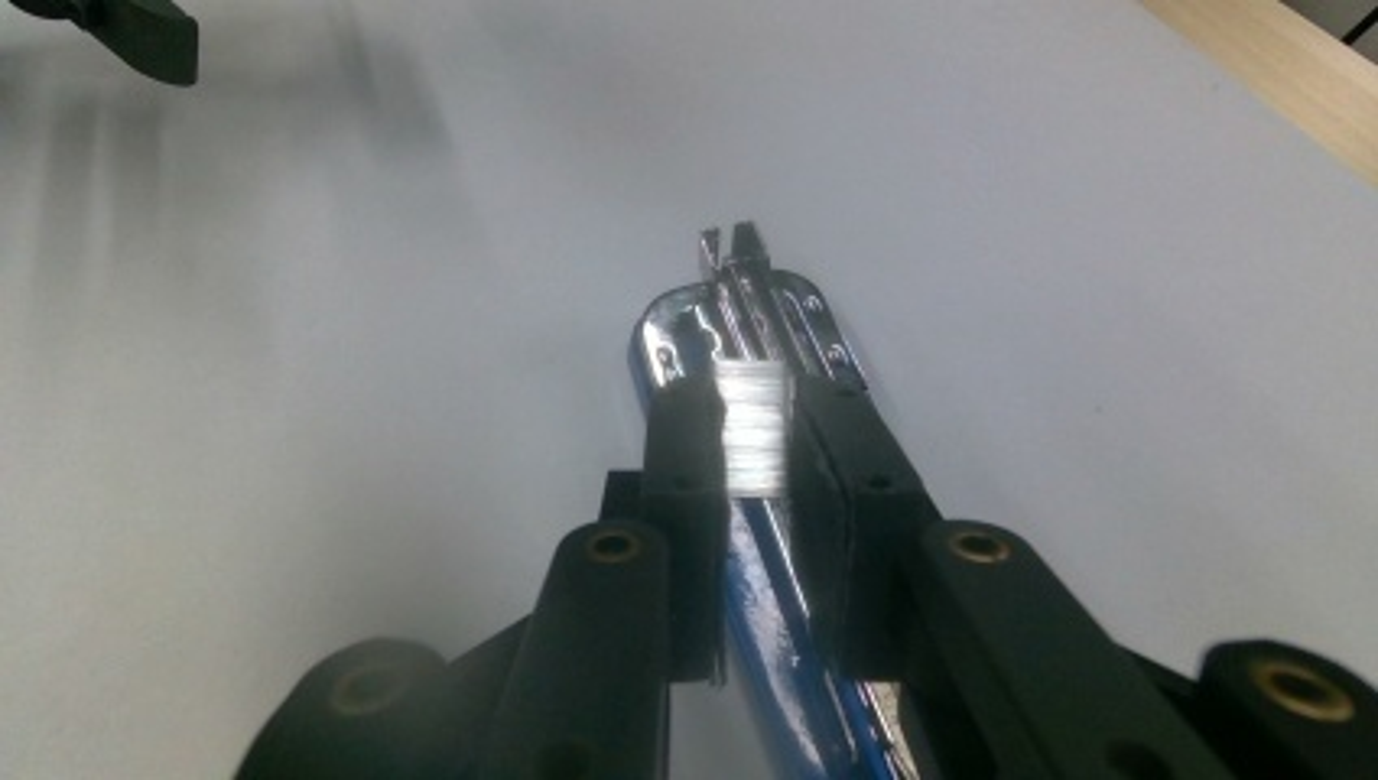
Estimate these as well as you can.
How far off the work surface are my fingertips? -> around 7.0 centimetres
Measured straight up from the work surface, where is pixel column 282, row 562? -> around 0.0 centimetres
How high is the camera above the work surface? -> around 16.8 centimetres
